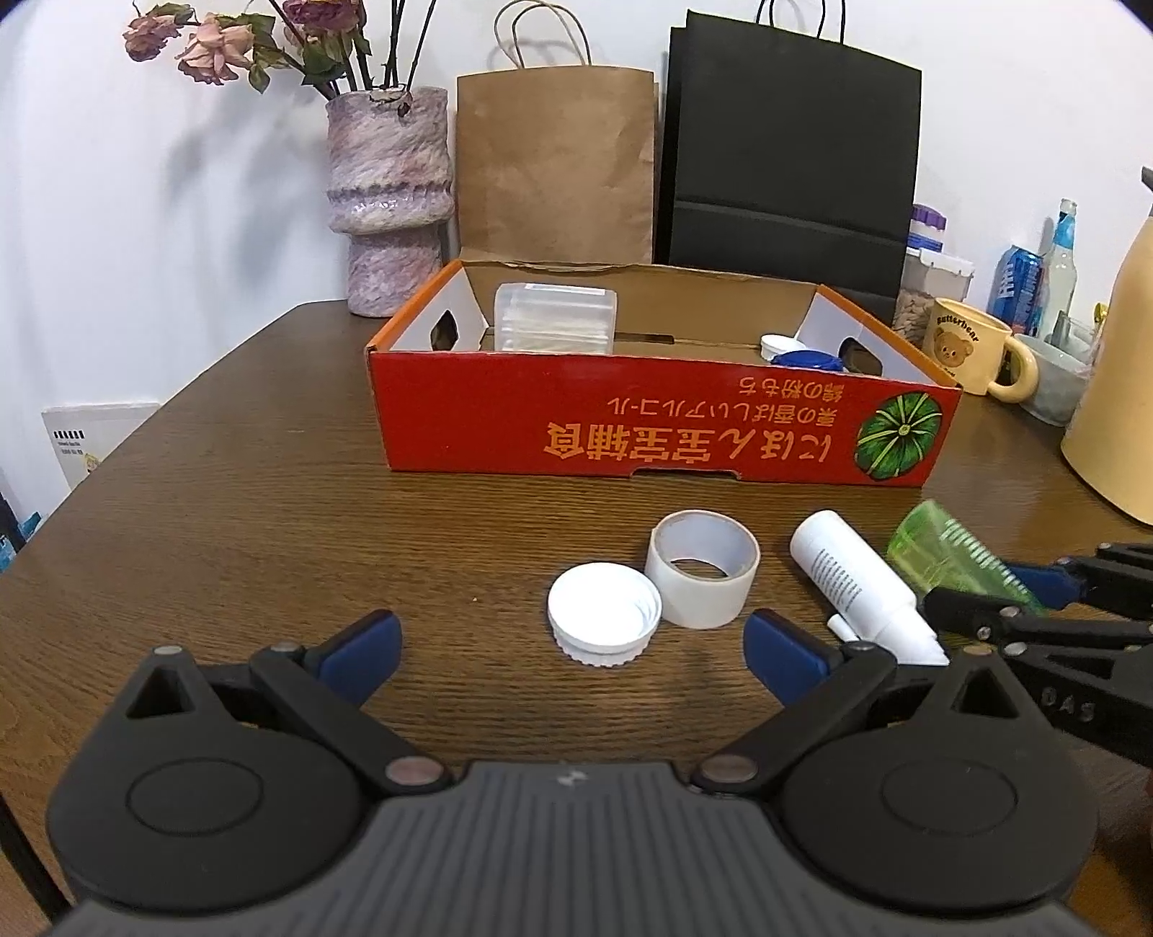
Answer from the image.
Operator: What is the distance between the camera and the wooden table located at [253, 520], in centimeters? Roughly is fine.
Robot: 25
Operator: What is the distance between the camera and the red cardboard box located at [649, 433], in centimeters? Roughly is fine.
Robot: 27
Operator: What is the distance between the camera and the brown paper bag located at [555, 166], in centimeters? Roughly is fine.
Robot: 47
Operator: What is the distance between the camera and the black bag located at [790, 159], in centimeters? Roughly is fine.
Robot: 42
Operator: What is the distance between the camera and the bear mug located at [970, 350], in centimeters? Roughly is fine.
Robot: 42
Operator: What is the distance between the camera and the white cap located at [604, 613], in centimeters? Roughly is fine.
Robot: 19
